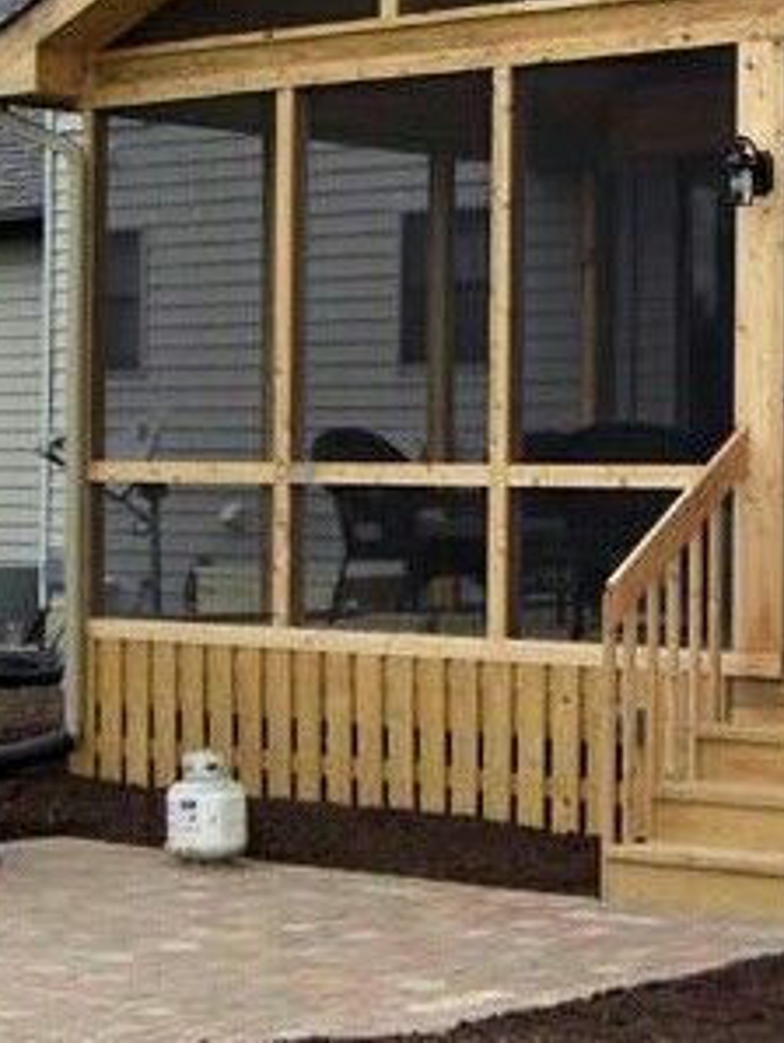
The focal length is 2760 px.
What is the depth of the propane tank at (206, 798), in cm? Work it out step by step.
Edges: (206, 748), (206, 862)
Actual size: about 39.9 cm
Apparent size = 862 - 748 = 114 px
Distance = focal length * actual size / apparent size = 2760 * 39.9 / 114 = 966.0 cm
